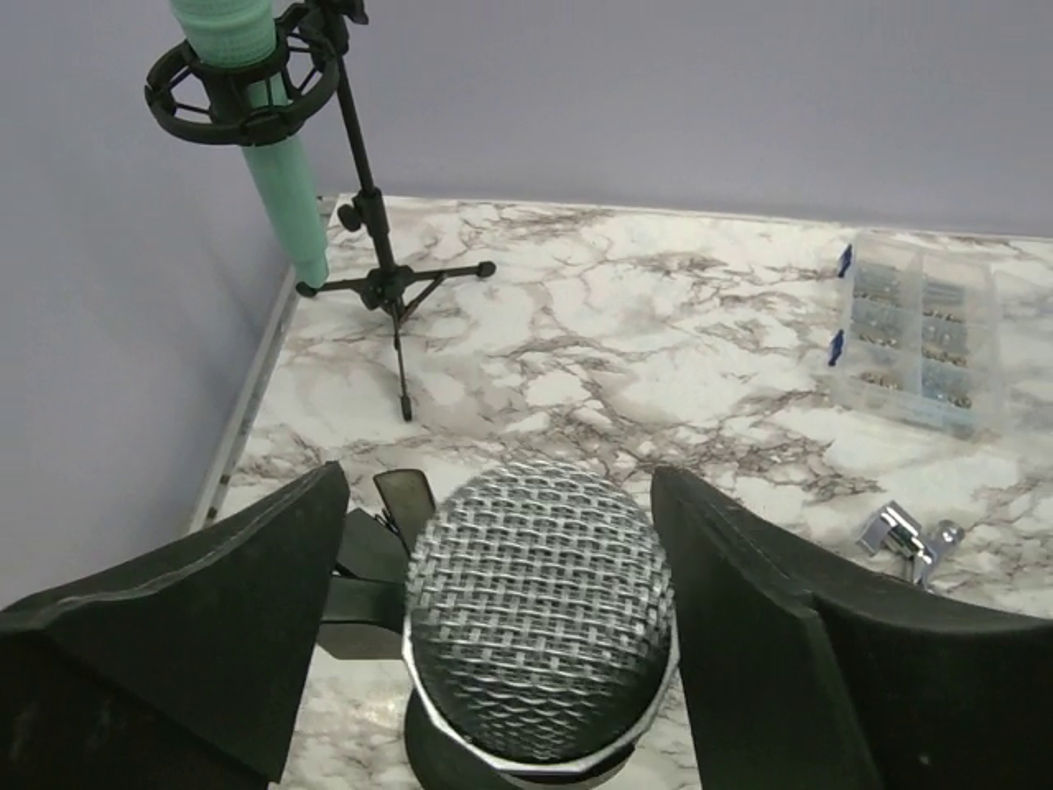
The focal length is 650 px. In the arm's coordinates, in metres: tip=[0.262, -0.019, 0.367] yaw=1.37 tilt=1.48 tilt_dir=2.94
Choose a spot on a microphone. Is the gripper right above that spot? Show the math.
Microphone: at (232, 33)
Going straight down, the gripper lands at: (510, 722)
Offset right in the picture: about -0.136 m
Offset up in the picture: about 0.247 m
Picture right, in the arm's axes = (cos(yaw), sin(yaw)) = (cos(1.37), sin(1.37)) = (0.199, 0.980)
Picture up, in the arm's axes = (-sin(yaw), cos(yaw)) = (-0.980, 0.199)
Move = offset right * picture right + offset up * picture up = -0.136 * (0.199, 0.980) + 0.247 * (-0.980, 0.199) = (-0.269, -0.084) m
New position = tip + move = (0.262, -0.019) + (-0.269, -0.084) = (-0.007, -0.103) m
Distance to move = sqrt((-0.269)^2 + (-0.084)^2) = 0.282 m
Lined up (within 0.02 m)? 0.282 >= 0.02, so no
